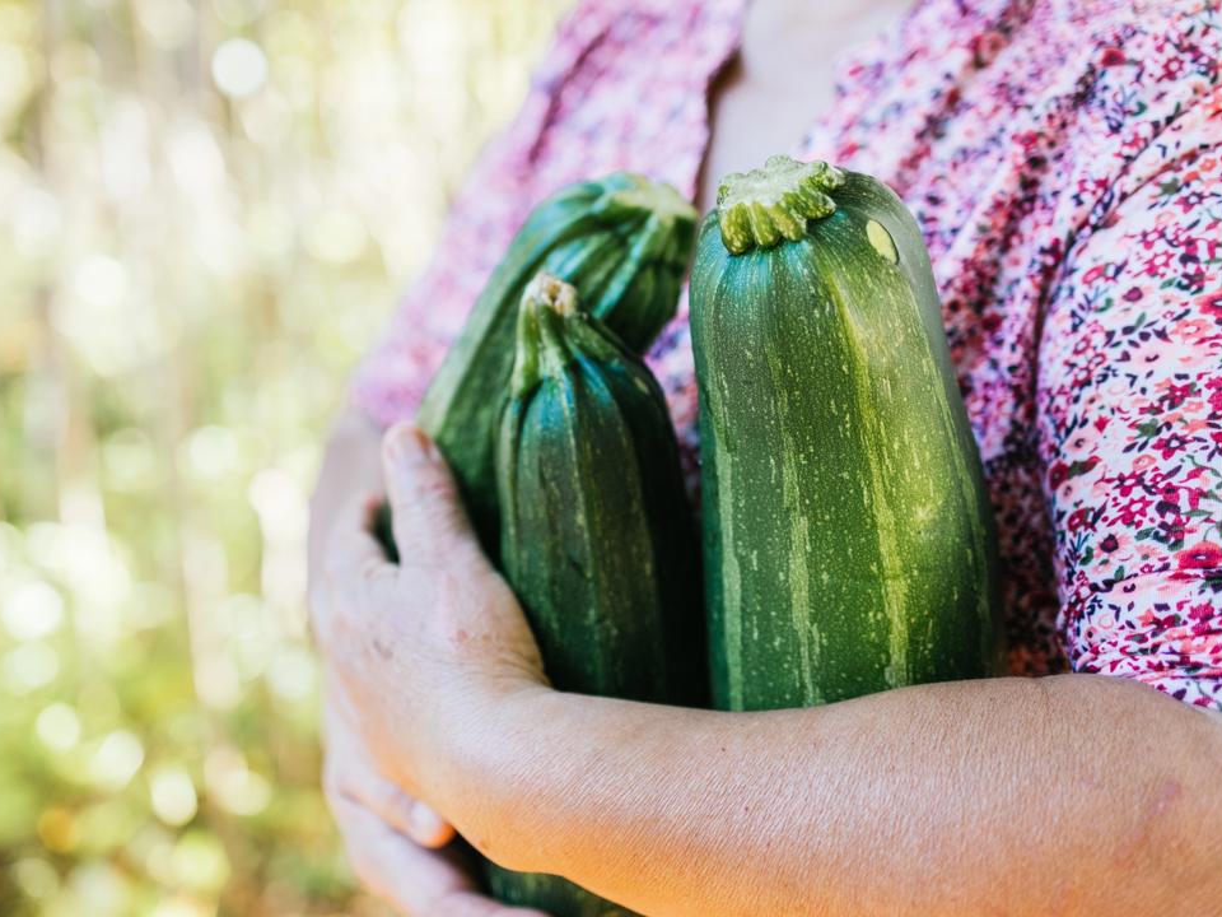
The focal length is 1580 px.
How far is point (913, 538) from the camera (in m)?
0.516
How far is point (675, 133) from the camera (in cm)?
72.4
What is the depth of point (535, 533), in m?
0.593
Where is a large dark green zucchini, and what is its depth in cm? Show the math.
Pixel: (833, 451)
Edge pixels: (794, 162), (862, 690)
Size in pixels = √((862 - 794)² + (690 - 162)²) = 532 px
True size ≈ 17.5 cm
Distance from the camera = focal length · true size / size in pixels = 1580 · 17.5 / 532 = 52.0 cm
